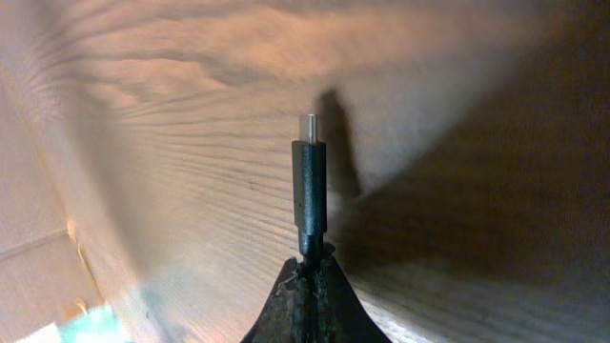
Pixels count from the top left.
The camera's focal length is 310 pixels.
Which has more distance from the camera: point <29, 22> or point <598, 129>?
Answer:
Looks like point <29, 22>.
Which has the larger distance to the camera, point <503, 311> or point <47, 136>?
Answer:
The farther one is point <47, 136>.
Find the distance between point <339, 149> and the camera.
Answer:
Roughly 81 millimetres from the viewpoint.
